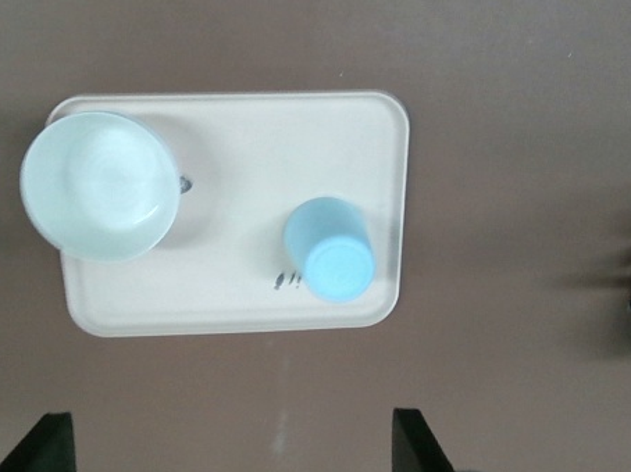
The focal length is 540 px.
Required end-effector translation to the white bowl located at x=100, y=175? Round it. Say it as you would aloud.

Left thirteen centimetres / up seven centimetres / forward twenty-nine centimetres.

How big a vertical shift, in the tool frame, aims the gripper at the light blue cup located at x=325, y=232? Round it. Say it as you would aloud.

Up three centimetres.

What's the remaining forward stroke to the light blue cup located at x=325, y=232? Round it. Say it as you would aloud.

Twenty-six centimetres.

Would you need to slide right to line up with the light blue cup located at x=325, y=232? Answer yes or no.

Yes.

